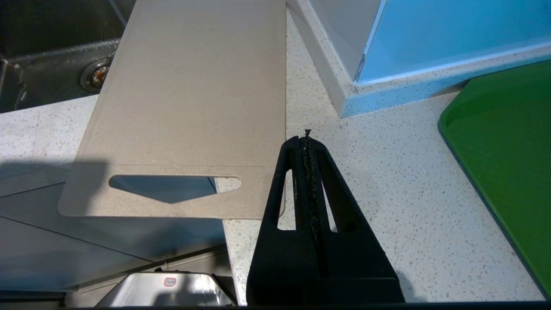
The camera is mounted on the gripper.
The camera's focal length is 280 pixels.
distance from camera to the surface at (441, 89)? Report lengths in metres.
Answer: 0.356 m.
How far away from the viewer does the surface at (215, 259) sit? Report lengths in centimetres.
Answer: Approximately 109.7 cm.
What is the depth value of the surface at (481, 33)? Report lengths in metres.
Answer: Its depth is about 0.302 m.
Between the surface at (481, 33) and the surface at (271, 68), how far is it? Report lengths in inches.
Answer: That's roughly 9.8 in.
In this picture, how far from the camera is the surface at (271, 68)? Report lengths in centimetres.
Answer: Estimated at 38.9 cm.
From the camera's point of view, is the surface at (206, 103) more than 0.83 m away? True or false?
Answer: false
